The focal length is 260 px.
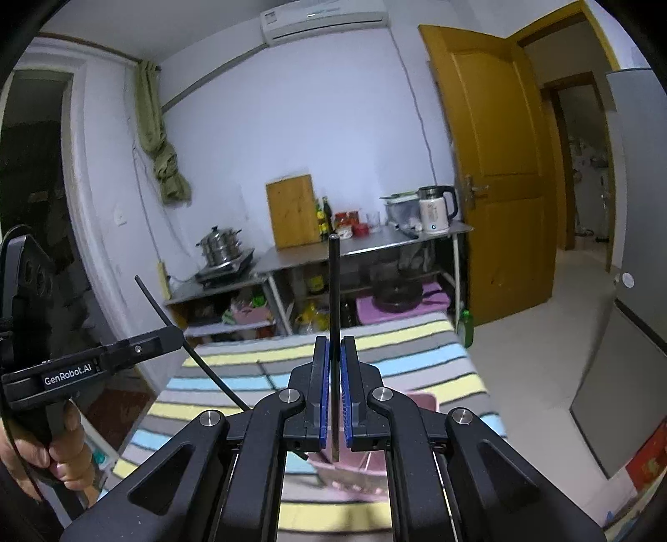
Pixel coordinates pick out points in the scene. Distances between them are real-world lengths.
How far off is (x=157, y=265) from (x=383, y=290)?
1.43 m

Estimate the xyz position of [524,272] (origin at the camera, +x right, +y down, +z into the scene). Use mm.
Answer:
(1316, -50, 1377)

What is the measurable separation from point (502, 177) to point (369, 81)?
1.04 metres

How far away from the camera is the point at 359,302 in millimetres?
1575

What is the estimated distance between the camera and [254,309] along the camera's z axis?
1.36 metres

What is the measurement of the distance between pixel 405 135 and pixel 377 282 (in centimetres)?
100.5

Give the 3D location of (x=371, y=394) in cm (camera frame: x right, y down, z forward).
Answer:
(1.3, 3.5, 7.3)

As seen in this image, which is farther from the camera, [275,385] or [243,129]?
[243,129]

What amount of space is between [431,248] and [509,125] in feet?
3.28

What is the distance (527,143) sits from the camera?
1.10 meters

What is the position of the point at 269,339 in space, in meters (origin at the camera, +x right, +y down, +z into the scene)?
(-0.174, 0.172, 0.713)

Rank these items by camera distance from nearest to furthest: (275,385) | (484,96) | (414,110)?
(275,385) < (484,96) < (414,110)

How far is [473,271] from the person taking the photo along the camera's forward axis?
4.585ft

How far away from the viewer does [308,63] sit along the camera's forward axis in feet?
4.08

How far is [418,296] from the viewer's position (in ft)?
4.67

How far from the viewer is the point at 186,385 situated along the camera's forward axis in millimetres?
560

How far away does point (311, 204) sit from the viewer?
1.57 metres

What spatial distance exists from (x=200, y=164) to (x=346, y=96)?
1.08m

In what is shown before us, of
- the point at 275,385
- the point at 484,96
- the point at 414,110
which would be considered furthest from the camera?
the point at 414,110

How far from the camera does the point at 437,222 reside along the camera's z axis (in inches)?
47.00

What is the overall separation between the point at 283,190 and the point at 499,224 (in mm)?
1372

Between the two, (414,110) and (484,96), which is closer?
(484,96)

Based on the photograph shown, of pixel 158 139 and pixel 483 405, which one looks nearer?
pixel 483 405
